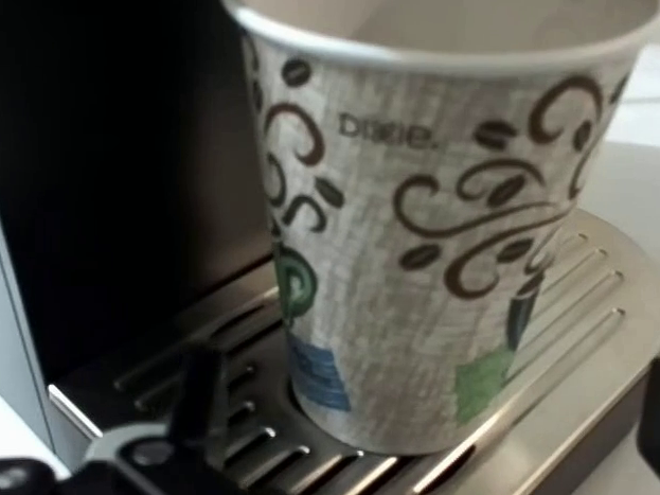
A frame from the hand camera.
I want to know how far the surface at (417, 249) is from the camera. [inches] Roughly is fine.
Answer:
approximately 6in
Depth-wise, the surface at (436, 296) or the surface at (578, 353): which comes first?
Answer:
the surface at (436, 296)
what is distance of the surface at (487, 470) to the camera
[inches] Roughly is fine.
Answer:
approximately 8in
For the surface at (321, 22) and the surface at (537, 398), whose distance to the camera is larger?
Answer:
the surface at (537, 398)
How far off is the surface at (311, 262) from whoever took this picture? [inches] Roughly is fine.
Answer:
approximately 7in
